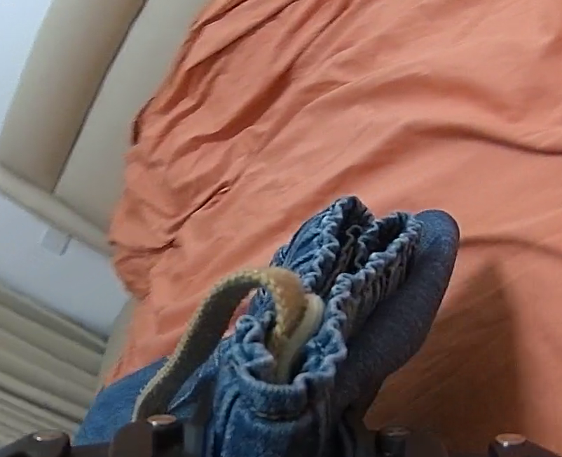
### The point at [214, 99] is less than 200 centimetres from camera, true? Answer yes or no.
yes

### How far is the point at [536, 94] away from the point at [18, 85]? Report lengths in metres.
about 1.379 metres

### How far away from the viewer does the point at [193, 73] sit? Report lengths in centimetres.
about 97.2 centimetres

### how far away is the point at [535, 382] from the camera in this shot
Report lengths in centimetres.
about 22.6 centimetres

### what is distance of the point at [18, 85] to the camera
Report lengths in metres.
about 1.305 metres

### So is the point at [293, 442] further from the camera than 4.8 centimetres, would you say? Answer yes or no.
yes

